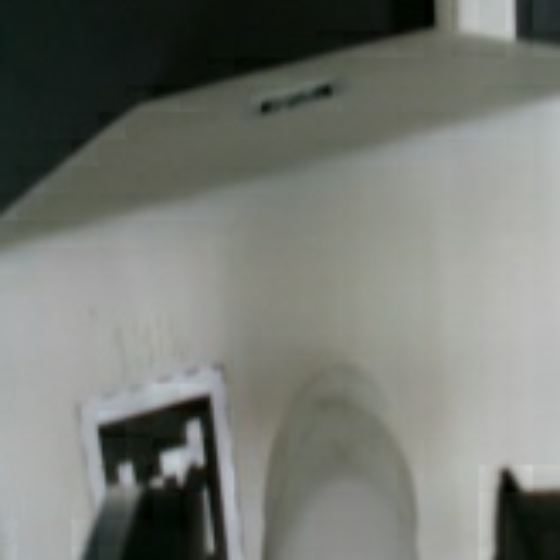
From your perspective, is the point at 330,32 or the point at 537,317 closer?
the point at 537,317

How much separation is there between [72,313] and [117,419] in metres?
0.01

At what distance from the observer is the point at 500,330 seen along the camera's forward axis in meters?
0.11

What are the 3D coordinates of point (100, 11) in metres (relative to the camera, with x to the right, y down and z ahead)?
(-0.071, -0.060, 0.216)

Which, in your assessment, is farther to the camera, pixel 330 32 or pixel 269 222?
pixel 330 32

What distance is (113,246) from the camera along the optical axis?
10.6 cm

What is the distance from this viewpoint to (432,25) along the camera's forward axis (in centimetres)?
21.4

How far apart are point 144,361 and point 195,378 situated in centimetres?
1.0

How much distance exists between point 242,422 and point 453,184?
0.167 feet

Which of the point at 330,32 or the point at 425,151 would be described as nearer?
the point at 425,151

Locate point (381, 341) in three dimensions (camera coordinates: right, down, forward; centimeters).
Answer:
(2.1, 0.7, 11.0)

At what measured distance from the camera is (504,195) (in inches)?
4.14

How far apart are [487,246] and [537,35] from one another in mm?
139

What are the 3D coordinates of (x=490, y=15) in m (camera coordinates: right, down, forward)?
(0.076, -0.054, 0.188)

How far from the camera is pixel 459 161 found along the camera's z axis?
10.4cm

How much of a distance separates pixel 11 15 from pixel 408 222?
0.18m

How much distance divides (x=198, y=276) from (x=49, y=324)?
29 mm

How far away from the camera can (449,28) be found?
0.20 metres

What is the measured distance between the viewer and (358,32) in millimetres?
217

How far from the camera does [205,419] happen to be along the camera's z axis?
0.11 m

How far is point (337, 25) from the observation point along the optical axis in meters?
0.22
